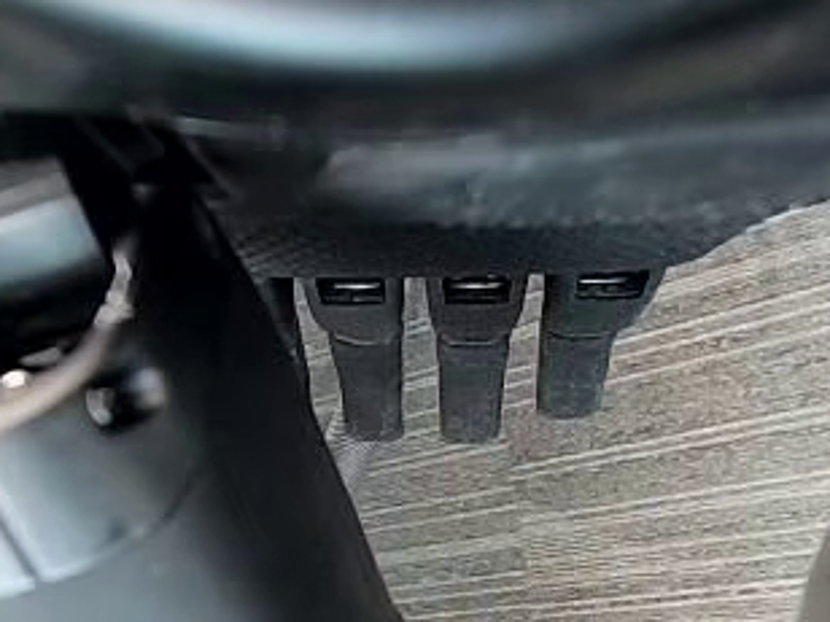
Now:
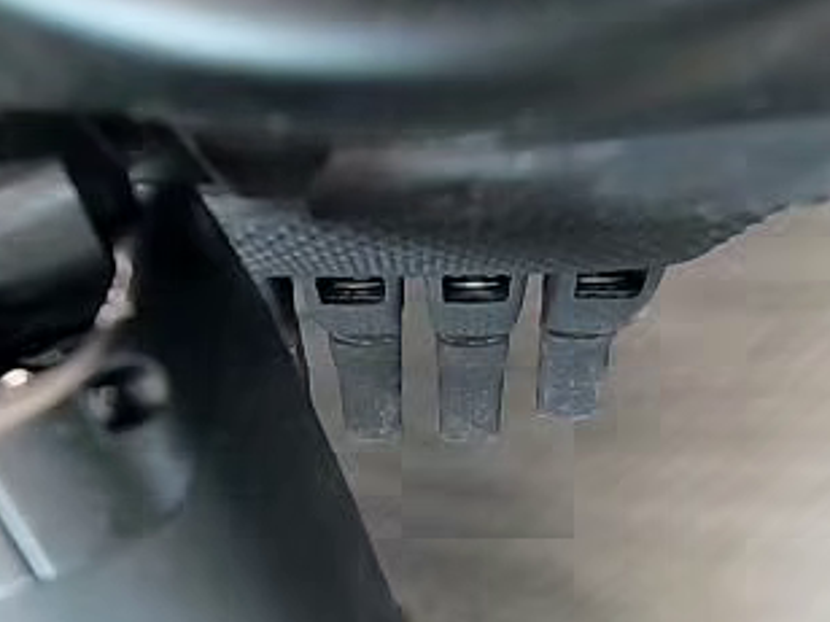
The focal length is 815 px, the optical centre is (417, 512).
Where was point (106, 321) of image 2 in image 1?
on the gripper
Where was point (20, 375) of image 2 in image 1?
on the gripper
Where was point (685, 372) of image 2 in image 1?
[626, 620]
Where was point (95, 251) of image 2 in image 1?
on the gripper
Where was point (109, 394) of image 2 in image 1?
on the gripper
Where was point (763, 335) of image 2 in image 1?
[694, 575]
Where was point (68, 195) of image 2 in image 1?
on the gripper
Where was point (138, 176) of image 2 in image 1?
on the gripper
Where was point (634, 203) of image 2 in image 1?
on the gripper
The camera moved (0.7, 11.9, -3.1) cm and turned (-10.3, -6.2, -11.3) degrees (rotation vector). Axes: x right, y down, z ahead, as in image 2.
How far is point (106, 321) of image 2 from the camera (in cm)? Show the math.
Match in image 1: it moves with the camera, so can't triangulate
Depth by eye ≈ 5.3 cm
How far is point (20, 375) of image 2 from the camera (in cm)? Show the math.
Match in image 1: it moves with the camera, so can't triangulate
Depth by eye ≈ 5.2 cm
